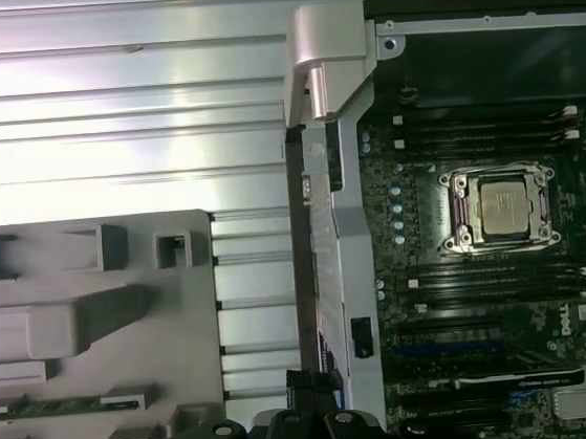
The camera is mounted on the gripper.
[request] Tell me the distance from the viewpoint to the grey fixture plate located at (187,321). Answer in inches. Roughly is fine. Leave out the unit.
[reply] 14
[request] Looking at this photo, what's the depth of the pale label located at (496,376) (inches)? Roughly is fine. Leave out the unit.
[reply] 11
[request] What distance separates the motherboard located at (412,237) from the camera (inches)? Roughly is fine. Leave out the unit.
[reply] 14
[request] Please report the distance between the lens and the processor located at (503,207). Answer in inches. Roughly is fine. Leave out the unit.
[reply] 14
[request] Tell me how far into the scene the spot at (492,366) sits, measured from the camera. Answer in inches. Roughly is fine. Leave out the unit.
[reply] 12
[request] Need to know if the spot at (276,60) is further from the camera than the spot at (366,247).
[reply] Yes.
